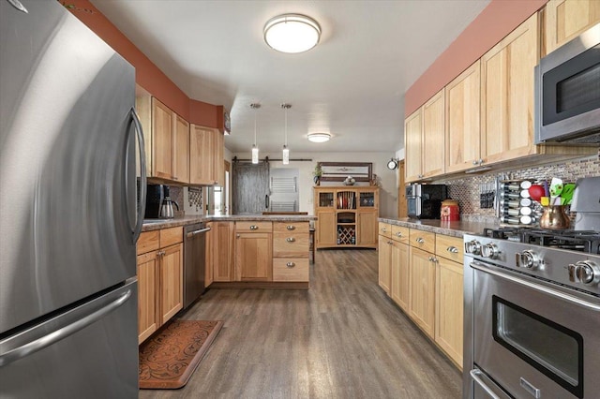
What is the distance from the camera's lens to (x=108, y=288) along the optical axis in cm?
114

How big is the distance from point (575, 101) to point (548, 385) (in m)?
1.15

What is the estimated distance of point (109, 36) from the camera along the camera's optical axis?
222cm

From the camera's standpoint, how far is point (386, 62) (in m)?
2.88

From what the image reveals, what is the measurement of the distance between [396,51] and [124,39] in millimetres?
2225

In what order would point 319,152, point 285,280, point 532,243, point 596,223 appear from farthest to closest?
point 319,152 → point 285,280 → point 596,223 → point 532,243

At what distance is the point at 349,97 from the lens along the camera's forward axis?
388cm

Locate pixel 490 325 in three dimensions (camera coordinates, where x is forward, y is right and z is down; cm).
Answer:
(142, 88, 58)

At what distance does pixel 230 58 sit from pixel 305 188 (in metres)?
5.06

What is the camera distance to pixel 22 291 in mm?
759

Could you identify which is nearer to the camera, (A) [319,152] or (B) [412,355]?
(B) [412,355]

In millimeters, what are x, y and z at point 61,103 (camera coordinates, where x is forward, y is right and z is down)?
(857, -662, -267)

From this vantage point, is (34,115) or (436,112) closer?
(34,115)

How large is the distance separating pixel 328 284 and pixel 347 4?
10.1 ft

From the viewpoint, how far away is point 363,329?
2.55 metres

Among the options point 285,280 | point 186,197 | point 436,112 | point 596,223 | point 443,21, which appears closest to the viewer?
point 596,223

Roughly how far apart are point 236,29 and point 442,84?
1776 millimetres

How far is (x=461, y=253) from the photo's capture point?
1.78 metres

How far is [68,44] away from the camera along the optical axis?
885 mm

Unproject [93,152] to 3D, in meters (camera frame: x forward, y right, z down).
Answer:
(0.99, -0.66, -0.15)

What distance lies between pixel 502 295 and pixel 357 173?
21.3ft

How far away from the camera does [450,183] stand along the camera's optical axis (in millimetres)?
3209

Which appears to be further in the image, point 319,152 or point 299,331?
point 319,152
